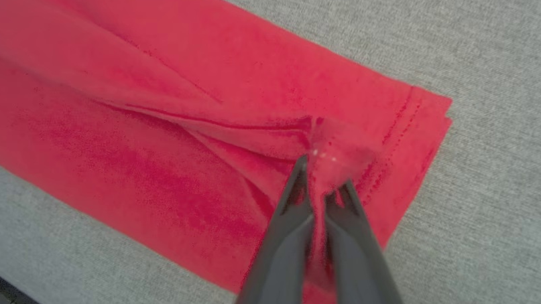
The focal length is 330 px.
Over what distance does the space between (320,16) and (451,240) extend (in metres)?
0.123

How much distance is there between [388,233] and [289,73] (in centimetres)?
8.6

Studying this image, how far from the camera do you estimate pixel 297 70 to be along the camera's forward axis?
0.517 ft

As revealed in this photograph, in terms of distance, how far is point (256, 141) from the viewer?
0.152 m

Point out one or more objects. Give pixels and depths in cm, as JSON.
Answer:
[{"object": "soft red jersey-style garment", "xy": [146, 96], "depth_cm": 16.8}, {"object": "red hem", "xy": [414, 129], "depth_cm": 14.2}]

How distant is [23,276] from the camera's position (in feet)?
0.675

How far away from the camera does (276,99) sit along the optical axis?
158 mm

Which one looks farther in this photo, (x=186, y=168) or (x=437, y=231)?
(x=186, y=168)

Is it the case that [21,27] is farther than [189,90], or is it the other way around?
[21,27]

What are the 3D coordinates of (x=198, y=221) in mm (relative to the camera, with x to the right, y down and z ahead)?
(-34, 34, 165)

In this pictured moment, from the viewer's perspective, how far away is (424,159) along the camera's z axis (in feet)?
0.462

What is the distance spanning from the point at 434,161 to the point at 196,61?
0.411ft

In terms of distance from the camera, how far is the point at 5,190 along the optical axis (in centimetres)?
20.3

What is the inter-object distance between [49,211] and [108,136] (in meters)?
0.056

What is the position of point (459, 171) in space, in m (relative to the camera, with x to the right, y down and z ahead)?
(0.084, 0.009, 0.140)

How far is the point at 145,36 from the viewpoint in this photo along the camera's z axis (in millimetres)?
175

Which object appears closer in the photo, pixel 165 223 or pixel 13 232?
pixel 165 223

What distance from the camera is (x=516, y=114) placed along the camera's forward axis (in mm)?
137
